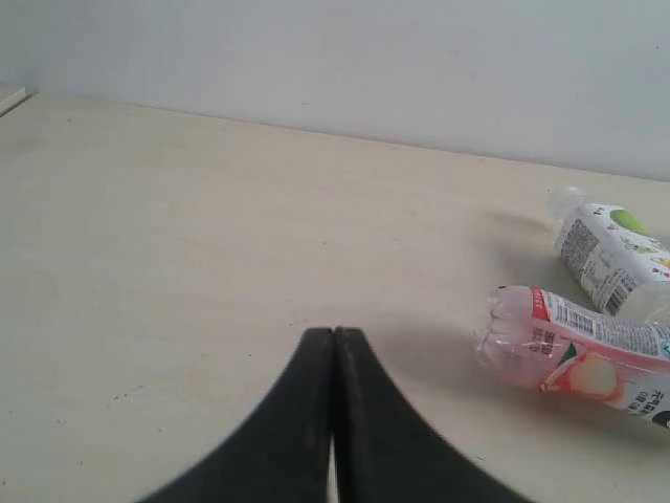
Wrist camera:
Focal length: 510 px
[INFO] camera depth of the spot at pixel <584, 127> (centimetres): 69
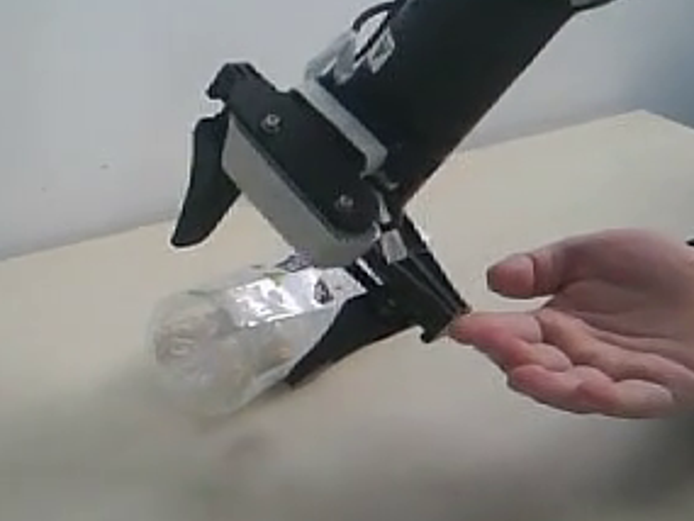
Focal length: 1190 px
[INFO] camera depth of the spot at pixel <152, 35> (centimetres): 75
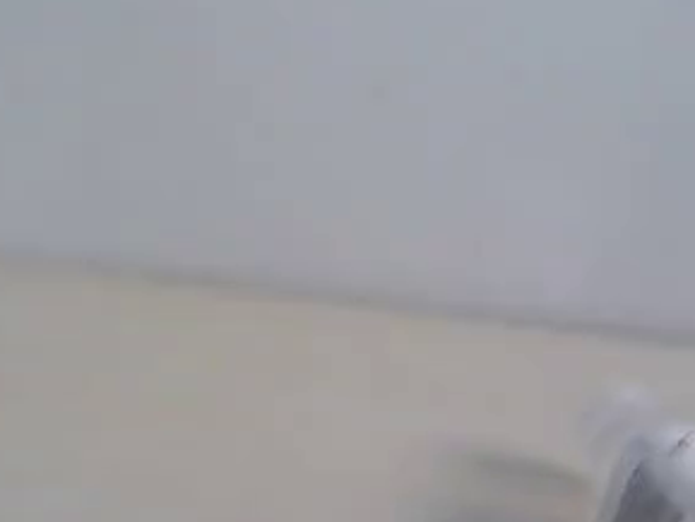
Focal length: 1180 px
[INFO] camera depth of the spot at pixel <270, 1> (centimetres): 66
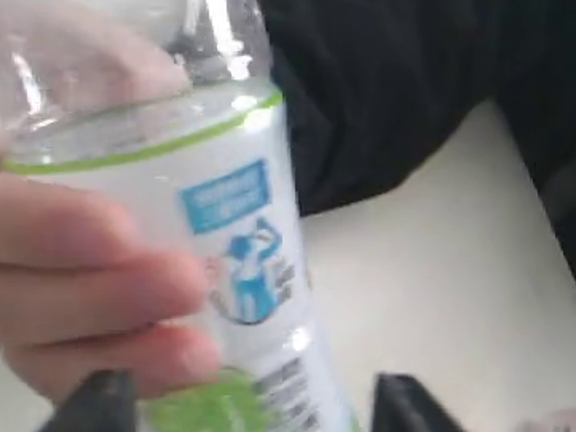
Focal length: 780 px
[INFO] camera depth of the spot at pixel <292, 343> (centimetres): 17
